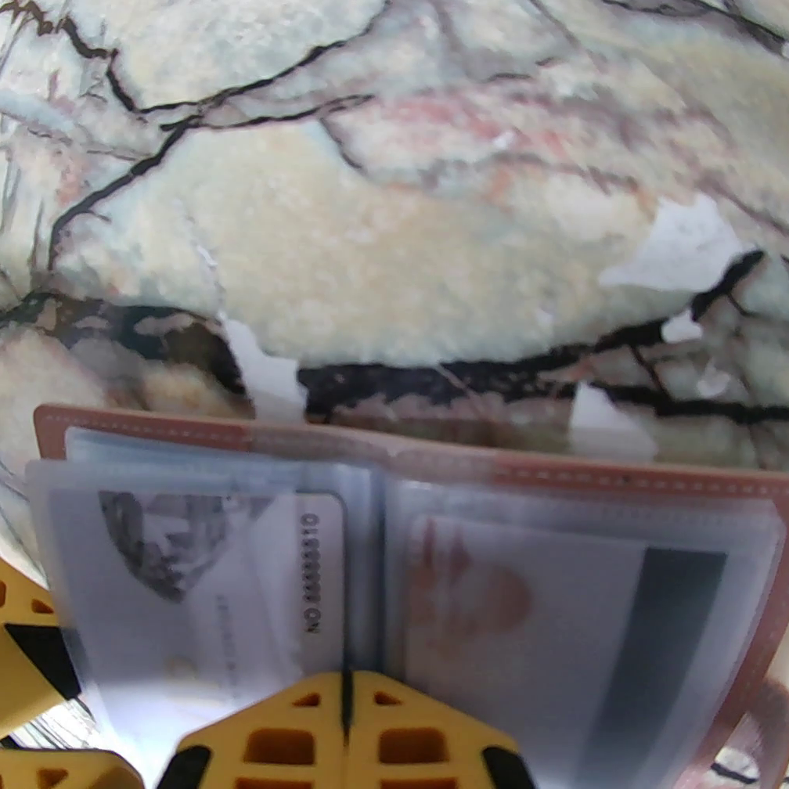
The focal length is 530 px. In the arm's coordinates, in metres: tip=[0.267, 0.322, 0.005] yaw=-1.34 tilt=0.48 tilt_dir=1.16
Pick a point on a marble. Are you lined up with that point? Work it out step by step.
Marble: at (682, 255)
Where the gripper would land: (364, 655)
Offset right in the picture ≈ 0.049 m
Offset up in the picture ≈ 0.073 m
Picture right, in the arm's axes = (cos(yaw), sin(yaw)) = (cos(-1.34), sin(-1.34)) = (0.229, -0.973)
Picture up, in the arm's axes = (-sin(yaw), cos(yaw)) = (0.973, 0.229)
Move = offset right × picture right + offset up × picture up = 0.049 × (0.229, -0.973) + 0.073 × (0.973, 0.229) = (0.082, -0.031) m
Goal = tip + move = (0.267, 0.322) + (0.082, -0.031) = (0.349, 0.291) m
Distance to move = √(0.082² + (-0.031)²) = 0.088 m
Lined up (within 0.02 m)? 0.088 ≥ 0.02, so no
